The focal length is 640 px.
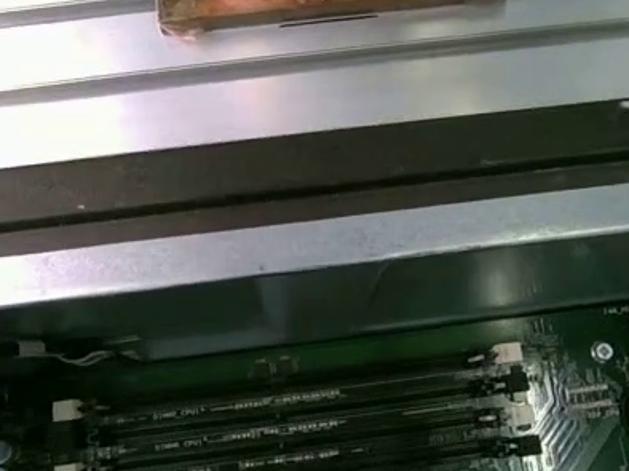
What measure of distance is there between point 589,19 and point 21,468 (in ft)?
0.975

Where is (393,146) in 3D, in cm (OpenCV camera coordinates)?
(1.0, -1.2, 8.5)

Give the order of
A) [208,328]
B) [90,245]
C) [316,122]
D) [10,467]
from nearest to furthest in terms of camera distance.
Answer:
1. [90,245]
2. [208,328]
3. [10,467]
4. [316,122]

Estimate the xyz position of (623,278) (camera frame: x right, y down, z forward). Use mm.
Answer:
(93, 13, 191)

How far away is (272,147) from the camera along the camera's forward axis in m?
0.084

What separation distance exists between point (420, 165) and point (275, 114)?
0.197 meters

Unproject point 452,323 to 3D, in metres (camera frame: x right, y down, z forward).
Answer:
(0.048, 0.031, 0.223)

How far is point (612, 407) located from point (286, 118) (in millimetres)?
169

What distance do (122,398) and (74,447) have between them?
0.081 ft

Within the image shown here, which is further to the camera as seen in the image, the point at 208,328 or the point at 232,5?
the point at 232,5

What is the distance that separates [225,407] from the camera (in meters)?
0.218

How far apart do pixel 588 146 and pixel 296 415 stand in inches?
6.18

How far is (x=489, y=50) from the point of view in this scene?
286mm

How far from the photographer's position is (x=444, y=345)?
0.226m

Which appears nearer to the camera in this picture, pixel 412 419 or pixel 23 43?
pixel 412 419

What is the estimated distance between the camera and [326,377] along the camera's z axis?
222mm

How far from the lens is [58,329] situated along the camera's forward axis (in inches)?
6.66

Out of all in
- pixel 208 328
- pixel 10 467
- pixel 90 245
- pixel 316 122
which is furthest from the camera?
pixel 316 122

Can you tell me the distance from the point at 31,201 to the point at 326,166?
38 millimetres

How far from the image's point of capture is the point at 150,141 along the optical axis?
0.880 ft

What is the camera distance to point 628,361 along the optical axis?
0.229 meters

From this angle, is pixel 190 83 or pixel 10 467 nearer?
pixel 10 467

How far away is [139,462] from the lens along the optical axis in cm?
21.0
